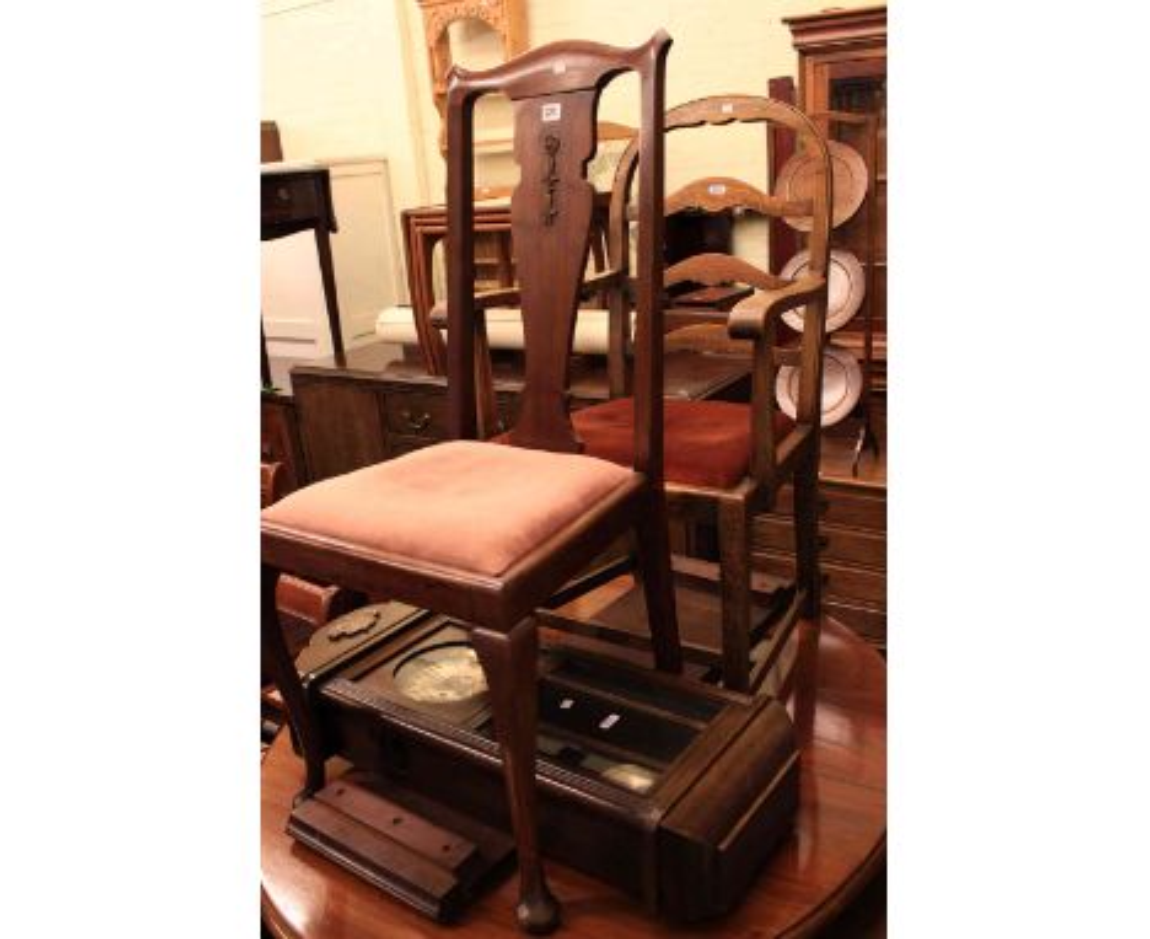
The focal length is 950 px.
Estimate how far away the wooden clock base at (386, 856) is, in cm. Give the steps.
Edge pixels: (297, 798), (488, 888)
Physical size ≈ 29.0 cm
Size in pixels = sqrt((488 - 297)^2 + (888 - 798)^2) = 211 px
Distance from the camera = focal length * physical size / size in pixels = 950 * 29.0 / 211 = 130.6 cm
